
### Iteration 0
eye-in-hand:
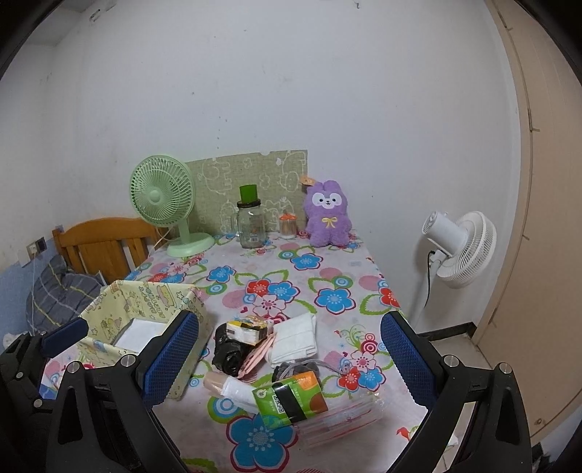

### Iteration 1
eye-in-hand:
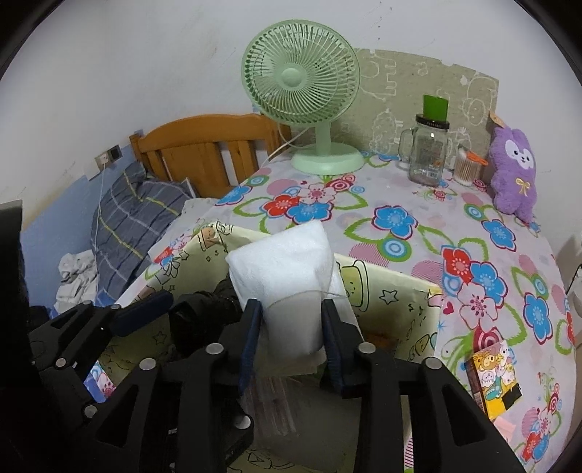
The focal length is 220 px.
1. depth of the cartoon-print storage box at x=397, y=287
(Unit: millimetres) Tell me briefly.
133 millimeters from the camera.
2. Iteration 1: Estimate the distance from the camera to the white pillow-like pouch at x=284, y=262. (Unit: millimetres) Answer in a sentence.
I'd estimate 122 millimeters.
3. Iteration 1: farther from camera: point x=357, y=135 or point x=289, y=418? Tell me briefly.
Point x=357, y=135.
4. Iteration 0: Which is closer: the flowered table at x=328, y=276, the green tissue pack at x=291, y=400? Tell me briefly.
The green tissue pack, it seems.
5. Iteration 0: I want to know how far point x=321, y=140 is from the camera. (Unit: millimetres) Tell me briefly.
Looks like 670 millimeters.
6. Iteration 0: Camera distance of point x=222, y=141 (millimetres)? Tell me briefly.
About 679 millimeters.
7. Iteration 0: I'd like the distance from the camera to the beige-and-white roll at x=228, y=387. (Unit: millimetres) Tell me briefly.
Around 241 millimeters.
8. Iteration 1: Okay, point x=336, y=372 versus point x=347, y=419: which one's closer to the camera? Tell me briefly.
Point x=336, y=372, it seems.
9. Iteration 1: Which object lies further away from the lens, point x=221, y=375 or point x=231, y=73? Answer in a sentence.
The farther one is point x=231, y=73.
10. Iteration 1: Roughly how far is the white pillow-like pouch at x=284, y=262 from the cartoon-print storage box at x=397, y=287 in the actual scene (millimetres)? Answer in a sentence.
The distance is about 76 millimeters.
